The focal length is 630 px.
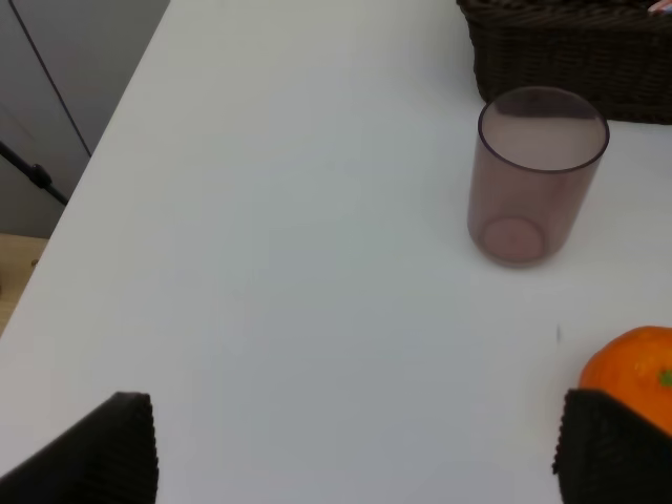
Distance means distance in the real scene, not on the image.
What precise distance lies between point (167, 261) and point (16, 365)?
0.102 metres

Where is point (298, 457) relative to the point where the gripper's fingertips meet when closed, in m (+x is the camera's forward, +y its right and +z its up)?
(0.209, -0.026, -0.075)

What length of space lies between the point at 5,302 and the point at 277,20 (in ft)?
2.413

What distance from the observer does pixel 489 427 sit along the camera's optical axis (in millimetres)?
337

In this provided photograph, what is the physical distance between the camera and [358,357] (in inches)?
14.33

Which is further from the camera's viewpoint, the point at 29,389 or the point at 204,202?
the point at 204,202

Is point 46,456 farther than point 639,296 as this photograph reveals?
No

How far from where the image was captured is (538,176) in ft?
1.018

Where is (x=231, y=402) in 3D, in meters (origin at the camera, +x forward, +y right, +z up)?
(0.350, -0.061, -0.080)

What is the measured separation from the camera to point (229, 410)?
1.142 feet

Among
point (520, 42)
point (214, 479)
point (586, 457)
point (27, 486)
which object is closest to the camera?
point (27, 486)

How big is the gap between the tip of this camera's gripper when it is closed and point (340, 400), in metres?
0.231

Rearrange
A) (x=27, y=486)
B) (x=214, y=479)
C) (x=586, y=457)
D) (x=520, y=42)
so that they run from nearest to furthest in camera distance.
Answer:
(x=27, y=486) < (x=586, y=457) < (x=214, y=479) < (x=520, y=42)

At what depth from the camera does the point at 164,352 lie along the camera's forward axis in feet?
1.207

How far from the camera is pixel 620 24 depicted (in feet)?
1.186

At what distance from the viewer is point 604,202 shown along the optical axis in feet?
1.370

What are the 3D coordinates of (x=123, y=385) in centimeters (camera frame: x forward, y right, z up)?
(35.6, -12.1, -7.2)

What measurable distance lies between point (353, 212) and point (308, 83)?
13.2cm

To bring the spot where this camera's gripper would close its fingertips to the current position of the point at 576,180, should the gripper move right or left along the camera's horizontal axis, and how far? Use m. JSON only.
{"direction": "right", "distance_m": 0.112}

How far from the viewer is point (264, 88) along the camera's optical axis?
19.42 inches

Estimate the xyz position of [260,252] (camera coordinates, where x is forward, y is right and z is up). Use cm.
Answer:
(40.7, -5.2, 0.2)

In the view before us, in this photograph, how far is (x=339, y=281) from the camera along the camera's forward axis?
394mm

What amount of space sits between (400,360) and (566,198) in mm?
125

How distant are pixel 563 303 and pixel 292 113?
23.8cm

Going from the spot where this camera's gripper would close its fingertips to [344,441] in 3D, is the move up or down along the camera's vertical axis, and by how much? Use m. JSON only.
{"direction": "down", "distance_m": 0.068}

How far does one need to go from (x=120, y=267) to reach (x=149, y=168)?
3.25 inches

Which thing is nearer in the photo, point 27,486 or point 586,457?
point 27,486
